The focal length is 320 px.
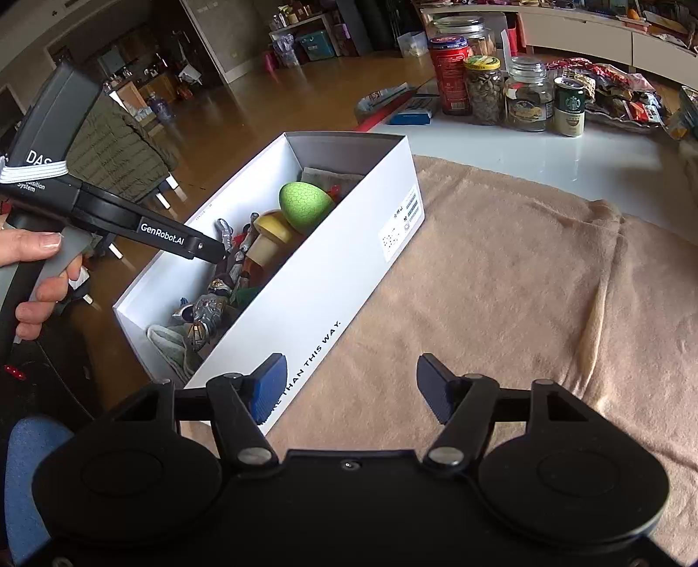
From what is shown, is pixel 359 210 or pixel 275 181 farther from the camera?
pixel 275 181

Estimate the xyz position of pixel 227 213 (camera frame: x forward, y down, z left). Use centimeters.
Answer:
(38.6, -9.4, 15.8)

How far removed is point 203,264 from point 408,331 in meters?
0.26

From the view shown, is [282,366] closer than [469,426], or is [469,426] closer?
[469,426]

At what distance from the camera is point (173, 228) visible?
0.16 meters

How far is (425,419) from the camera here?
0.808 ft

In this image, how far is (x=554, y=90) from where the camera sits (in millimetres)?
379

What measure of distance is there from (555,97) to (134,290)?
2.162 feet

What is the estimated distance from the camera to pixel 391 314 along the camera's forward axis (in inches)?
12.58

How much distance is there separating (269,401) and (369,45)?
3.10 meters

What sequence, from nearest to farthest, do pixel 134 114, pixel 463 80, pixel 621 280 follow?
pixel 621 280
pixel 463 80
pixel 134 114

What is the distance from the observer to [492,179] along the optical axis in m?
0.40

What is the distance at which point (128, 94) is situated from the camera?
9.707 ft

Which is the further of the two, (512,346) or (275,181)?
(275,181)

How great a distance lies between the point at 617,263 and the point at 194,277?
0.49 metres

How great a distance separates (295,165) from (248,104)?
8.146 feet

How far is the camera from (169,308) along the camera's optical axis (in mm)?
359

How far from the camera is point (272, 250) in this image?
1.116 feet

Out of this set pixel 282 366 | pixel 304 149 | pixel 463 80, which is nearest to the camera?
pixel 282 366

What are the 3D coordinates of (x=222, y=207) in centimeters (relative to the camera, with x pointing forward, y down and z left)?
(37.8, -9.9, 16.2)

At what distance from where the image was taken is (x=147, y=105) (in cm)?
332.4

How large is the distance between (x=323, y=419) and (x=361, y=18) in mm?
3026

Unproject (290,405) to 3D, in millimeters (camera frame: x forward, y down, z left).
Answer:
(293, 112, 59)
